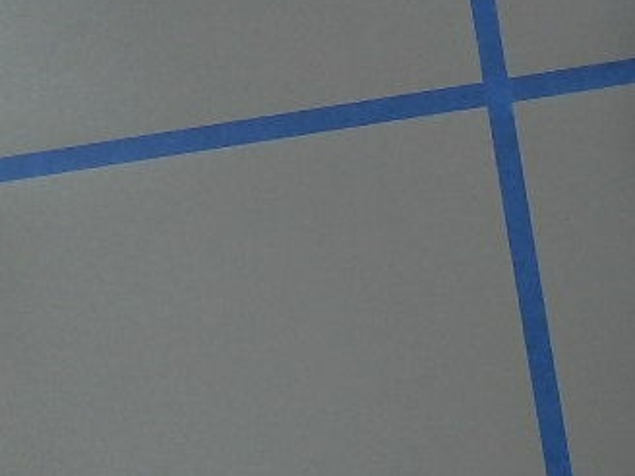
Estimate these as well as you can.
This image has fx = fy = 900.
the surface at (x=291, y=124) z-depth = 370 millimeters
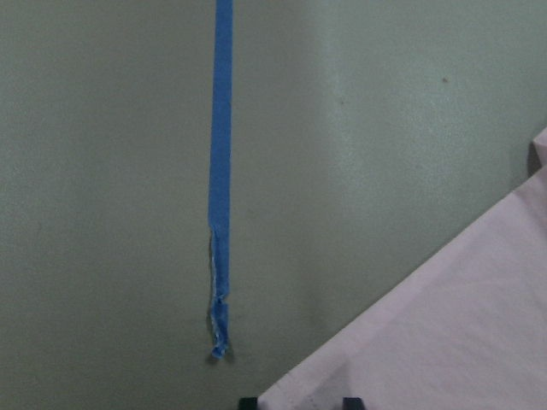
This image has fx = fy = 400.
the surface at (x=405, y=68) z-depth = 220 millimeters
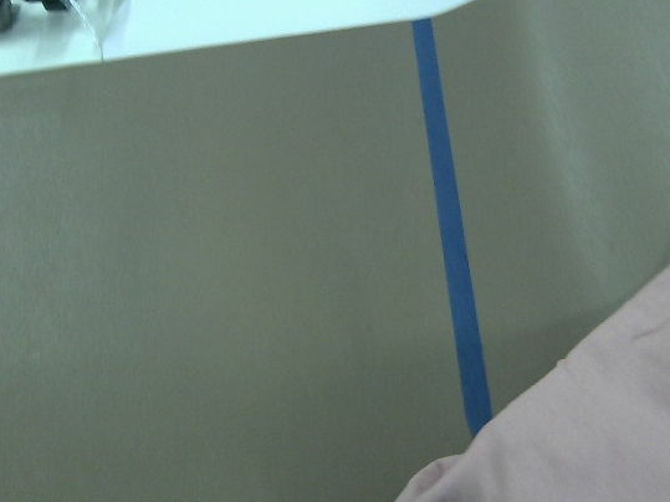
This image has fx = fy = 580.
the surface at (x=157, y=174) z-depth = 272 millimeters
